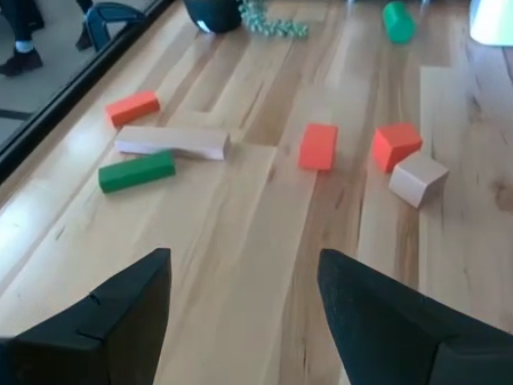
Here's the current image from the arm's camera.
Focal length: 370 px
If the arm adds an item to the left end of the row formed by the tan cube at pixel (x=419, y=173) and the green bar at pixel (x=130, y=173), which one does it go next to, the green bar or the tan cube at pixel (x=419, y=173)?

The green bar

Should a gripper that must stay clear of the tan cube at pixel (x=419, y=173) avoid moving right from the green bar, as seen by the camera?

Yes

